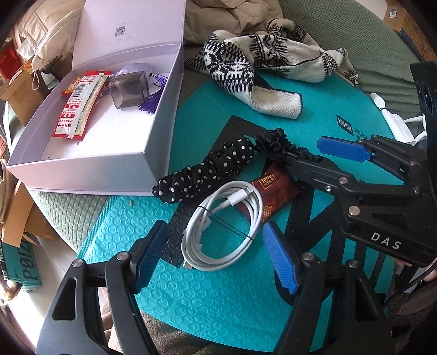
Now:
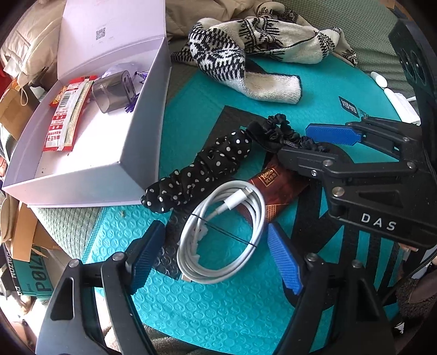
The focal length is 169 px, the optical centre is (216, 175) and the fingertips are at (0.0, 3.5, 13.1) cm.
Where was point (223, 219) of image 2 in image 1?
[225, 214]
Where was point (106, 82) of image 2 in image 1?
[123, 79]
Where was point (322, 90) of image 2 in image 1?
[321, 108]
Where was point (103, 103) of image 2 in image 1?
[117, 99]
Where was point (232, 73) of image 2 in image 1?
[242, 86]
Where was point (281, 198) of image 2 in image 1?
[276, 200]
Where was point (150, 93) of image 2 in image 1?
[168, 95]
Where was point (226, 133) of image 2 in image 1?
[231, 139]
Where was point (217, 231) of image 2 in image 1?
[219, 224]
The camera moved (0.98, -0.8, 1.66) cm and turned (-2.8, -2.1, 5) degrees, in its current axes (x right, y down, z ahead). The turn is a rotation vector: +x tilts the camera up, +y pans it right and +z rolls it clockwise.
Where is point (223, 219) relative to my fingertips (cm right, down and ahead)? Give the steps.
In image 1: (225, 214)
Lens distortion: small
Without the rotation = (225, 214) rotated by (2.8, 2.1, -5) degrees = (234, 204)
Shift in y = 204 - 219 = -15 px
Pixels from centre = 204 - 175 = 29 px
Depth = (focal length * move down - pixels from centre * move ahead) / shift = (169 * (-0.8) - 29 * 1.66) / (-15) = (-135.2 - 48.14) / (-15) = -183.34 / (-15) = 12.2 cm
Right of the camera = (x - centre x) * depth / focal length = (223 - 216) * 12.2 / 169 = 0.5 cm
Down from the camera = (y - centre y) * depth / focal length = (219 - 175) * 12.2 / 169 = 3.2 cm
From the fingertips = (right, down, depth) - fingertips = (0.5, 3.2, 12.2) - (0.0, 3.5, 13.1) = (0.5, -0.3, -0.9) cm
Between the fingers? yes
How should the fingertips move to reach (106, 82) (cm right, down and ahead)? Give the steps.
In image 1: (123, 79)
Lens distortion: too large to triangulate
Depth: about 14.3 cm
Right of the camera: about -12.8 cm
Down from the camera: about -10.9 cm
From the fingertips = (right, down, depth) - fingertips = (-12.8, -10.9, 14.3) - (0.0, 3.5, 13.1) = (-12.8, -14.4, 1.2) cm
Between the fingers? no
